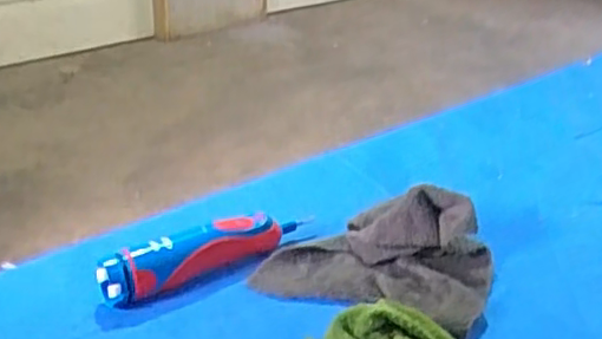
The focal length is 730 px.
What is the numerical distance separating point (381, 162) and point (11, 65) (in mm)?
2019

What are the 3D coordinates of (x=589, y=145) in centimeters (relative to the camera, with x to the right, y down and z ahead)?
(27.2, -2.2, 67.9)

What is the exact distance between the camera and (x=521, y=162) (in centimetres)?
64.8

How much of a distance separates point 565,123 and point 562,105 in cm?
4.1

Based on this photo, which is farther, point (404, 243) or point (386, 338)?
point (404, 243)

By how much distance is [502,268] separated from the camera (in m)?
0.520

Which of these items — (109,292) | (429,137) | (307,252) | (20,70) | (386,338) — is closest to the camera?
(386,338)

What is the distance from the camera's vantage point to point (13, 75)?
2.365m

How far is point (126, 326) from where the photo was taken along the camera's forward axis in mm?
457

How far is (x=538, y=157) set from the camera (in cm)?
65.3

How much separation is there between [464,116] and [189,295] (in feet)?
1.174

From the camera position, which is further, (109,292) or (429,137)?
(429,137)

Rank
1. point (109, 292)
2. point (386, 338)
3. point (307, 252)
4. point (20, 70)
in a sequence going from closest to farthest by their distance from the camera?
1. point (386, 338)
2. point (109, 292)
3. point (307, 252)
4. point (20, 70)

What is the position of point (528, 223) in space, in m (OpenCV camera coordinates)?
(0.179, 0.043, 0.571)

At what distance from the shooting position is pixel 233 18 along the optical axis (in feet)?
8.690

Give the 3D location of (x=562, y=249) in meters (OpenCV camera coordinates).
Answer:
(0.195, 0.060, 0.539)

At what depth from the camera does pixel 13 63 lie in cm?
238.6

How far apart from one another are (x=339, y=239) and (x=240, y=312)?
0.097m

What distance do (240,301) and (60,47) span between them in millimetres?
2288

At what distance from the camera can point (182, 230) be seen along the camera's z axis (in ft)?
1.639

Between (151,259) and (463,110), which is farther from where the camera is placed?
(463,110)

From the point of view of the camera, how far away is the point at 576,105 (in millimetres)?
749

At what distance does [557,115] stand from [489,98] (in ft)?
0.237
